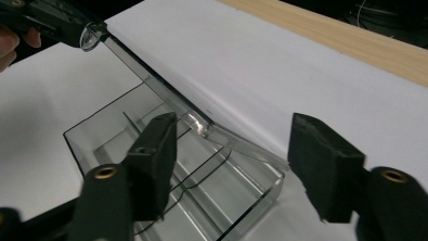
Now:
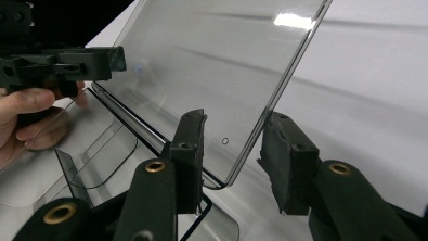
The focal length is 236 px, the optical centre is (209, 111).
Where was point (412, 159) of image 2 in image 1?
hidden
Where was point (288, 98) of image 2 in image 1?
hidden
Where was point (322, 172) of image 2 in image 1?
on the gripper
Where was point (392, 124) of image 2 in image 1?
[367, 154]
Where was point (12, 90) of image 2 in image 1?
moved
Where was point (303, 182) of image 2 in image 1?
on the gripper
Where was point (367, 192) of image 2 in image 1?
on the gripper
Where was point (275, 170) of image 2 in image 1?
on the gripper
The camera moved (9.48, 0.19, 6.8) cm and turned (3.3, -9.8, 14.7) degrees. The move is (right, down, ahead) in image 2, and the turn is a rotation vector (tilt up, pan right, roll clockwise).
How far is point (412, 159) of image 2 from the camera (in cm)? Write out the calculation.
Same point in image 1: hidden, so can't triangulate
Depth by eye ≈ 11.0 cm
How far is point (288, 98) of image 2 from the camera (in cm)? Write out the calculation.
Same point in image 1: hidden, so can't triangulate
Depth by eye ≈ 16.4 cm
